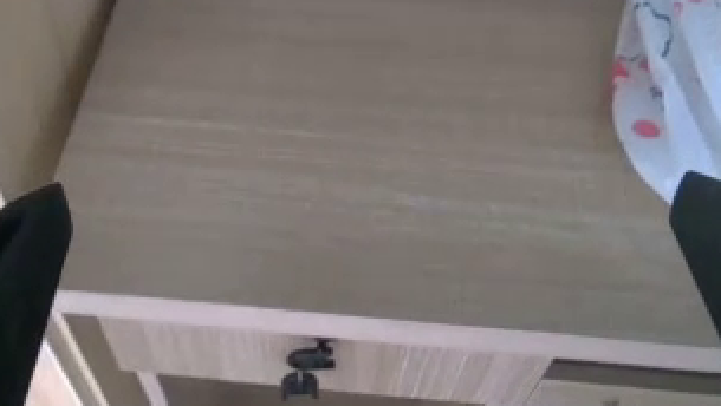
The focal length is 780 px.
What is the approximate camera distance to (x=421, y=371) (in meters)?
0.509

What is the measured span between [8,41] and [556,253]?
0.333m

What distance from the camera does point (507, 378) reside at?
514 mm

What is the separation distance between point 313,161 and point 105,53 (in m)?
0.168

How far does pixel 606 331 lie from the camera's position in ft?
1.408

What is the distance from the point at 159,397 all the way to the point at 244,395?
1.235ft

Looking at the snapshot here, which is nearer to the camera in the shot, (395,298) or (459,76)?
(395,298)

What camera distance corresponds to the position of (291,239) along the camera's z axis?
44.6 cm

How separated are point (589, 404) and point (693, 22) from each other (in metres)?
0.254

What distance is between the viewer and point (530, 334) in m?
0.426

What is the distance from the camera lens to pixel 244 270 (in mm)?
431

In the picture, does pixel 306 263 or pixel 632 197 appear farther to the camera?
pixel 632 197

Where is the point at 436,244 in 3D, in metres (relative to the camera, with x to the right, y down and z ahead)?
(0.042, 0.025, 0.454)

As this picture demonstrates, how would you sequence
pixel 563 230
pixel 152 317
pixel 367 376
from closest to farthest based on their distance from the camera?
pixel 152 317 → pixel 563 230 → pixel 367 376

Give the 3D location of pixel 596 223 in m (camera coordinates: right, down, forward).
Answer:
(0.137, 0.013, 0.473)

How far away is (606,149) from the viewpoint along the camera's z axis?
50.9cm

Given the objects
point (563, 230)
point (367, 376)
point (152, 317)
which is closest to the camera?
point (152, 317)

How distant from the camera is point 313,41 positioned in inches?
21.50

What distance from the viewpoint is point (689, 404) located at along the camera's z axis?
53.1 centimetres

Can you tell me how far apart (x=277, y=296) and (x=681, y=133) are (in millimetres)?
246

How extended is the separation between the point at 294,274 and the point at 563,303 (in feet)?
0.487

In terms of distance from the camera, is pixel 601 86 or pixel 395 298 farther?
pixel 601 86

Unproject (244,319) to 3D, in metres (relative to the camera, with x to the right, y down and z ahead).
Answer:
(-0.065, 0.065, 0.425)
